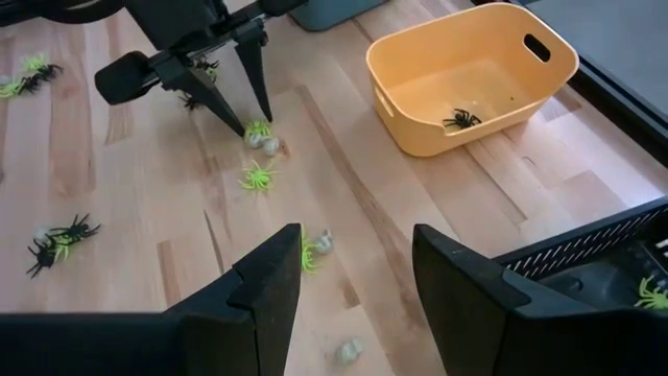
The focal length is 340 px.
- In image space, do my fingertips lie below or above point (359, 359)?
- Above.
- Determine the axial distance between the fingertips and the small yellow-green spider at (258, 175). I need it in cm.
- 18.5 cm.
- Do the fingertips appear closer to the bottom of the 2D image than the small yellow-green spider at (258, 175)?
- Yes.
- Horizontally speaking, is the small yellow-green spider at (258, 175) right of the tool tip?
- No.
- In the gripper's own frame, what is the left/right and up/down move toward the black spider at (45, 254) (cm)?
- Left 24.5 cm, down 9.4 cm.
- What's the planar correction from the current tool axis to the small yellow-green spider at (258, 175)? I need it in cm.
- Left 7.6 cm, down 4.2 cm.
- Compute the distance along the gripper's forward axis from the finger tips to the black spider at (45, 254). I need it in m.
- 0.140 m.
